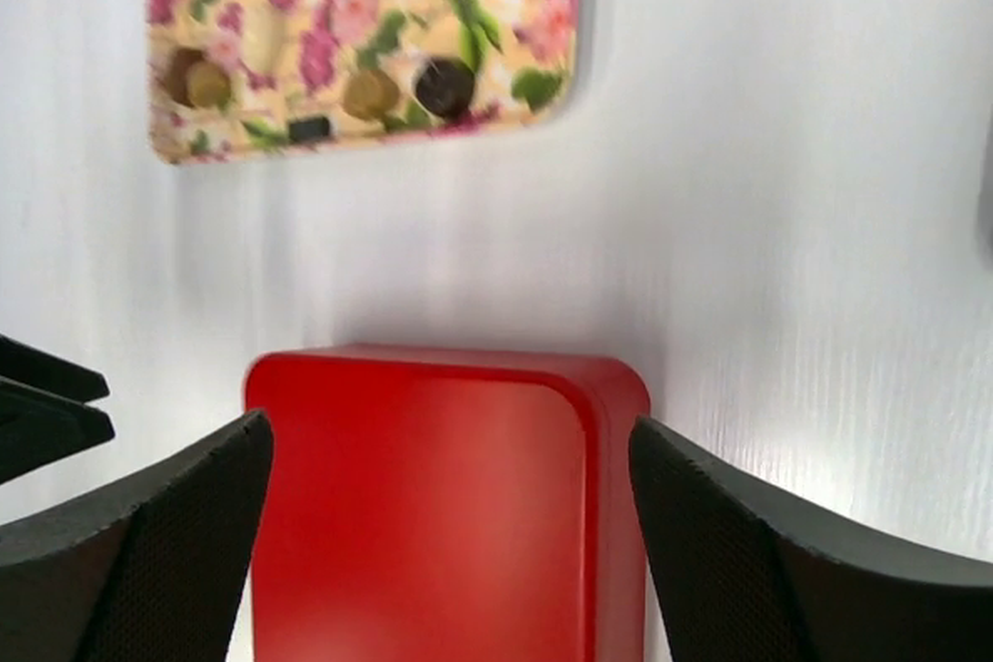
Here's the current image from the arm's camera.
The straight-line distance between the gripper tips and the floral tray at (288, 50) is 30 centimeters.
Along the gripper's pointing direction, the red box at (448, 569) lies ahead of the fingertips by 2 centimeters.
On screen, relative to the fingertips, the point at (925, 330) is higher.
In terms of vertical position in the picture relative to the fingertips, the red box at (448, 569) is further down.
